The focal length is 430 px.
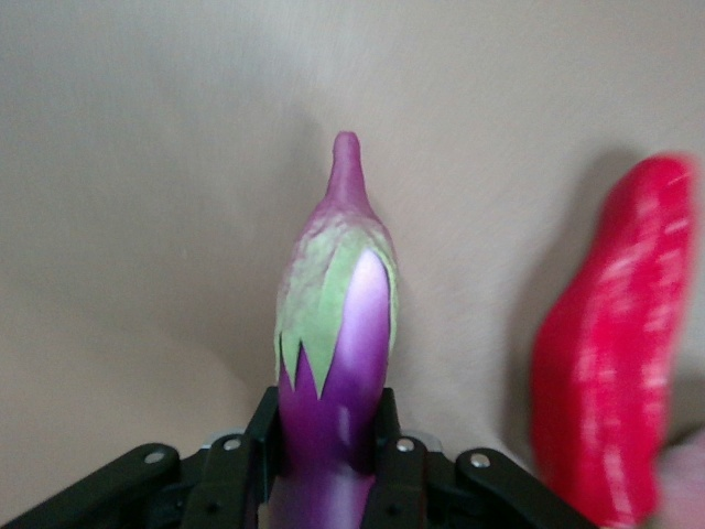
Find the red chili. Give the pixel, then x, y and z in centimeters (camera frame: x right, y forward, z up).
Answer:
(611, 365), at (8.8, 14.5, -3.3)

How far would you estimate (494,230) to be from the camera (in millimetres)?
170

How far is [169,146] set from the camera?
17.1 cm

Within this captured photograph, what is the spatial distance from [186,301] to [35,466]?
10.5 cm

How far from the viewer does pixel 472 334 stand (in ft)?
0.576

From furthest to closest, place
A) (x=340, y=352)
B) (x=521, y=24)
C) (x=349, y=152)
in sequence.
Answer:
(x=521, y=24) > (x=349, y=152) > (x=340, y=352)

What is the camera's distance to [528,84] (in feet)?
0.535

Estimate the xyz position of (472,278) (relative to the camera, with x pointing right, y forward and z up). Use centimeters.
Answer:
(4.7, 17.3, -0.4)

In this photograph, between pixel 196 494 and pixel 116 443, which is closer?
pixel 196 494

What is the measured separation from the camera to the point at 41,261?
0.584 feet

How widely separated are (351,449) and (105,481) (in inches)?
2.45

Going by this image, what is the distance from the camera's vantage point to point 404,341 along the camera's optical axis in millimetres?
177

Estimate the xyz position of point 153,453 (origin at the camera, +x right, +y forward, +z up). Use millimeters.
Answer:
(-53, 110, -48)

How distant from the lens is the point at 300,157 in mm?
169

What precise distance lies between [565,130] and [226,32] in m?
0.137

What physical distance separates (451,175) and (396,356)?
0.077 m

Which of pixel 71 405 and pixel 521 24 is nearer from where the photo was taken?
pixel 521 24

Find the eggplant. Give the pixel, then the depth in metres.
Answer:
(342, 331), 0.114 metres

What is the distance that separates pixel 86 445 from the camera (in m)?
0.187
